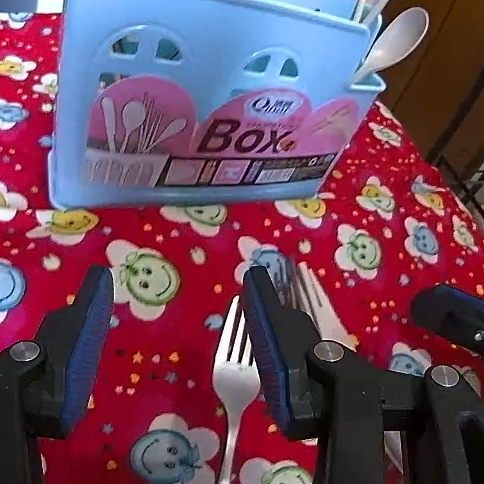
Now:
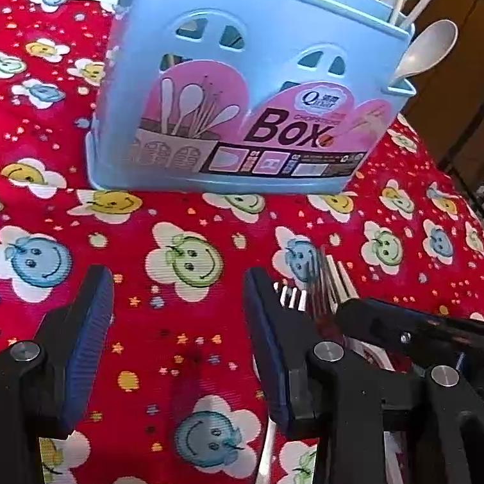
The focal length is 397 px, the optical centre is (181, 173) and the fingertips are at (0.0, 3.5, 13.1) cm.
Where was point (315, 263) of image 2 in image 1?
[284, 272]
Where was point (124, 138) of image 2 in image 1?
[75, 158]
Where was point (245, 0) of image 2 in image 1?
[179, 11]
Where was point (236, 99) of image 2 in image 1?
[182, 111]
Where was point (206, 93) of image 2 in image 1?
[148, 109]
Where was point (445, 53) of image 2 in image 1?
[415, 44]
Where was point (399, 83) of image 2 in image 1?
[366, 79]
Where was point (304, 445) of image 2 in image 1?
[267, 463]
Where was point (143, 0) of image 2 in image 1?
[74, 22]
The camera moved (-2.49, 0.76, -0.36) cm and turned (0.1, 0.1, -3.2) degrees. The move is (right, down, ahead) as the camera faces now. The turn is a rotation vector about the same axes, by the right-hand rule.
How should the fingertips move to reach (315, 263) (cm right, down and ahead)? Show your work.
Same point in image 1: (284, 272)
Lens distortion: too large to triangulate
Estimated depth ≈ 22.3 cm
Right of the camera ≈ 8.0 cm
Down from the camera ≈ 5.4 cm
Offset = (right, down, depth) − fingertips = (8.0, 5.4, 22.3) − (0.0, 3.5, 13.1) = (8.0, 1.9, 9.2) cm
Between the fingers? no
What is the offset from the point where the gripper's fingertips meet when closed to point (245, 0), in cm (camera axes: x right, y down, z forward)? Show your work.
Same point in image 1: (179, 11)
Lens distortion: too large to triangulate
Estimated depth ≈ 15.3 cm
Right of the camera ≈ 2.7 cm
Down from the camera ≈ -7.2 cm
Offset = (right, down, depth) − fingertips = (2.7, -7.2, 15.3) − (0.0, 3.5, 13.1) = (2.7, -10.7, 2.2) cm
Between the fingers? no
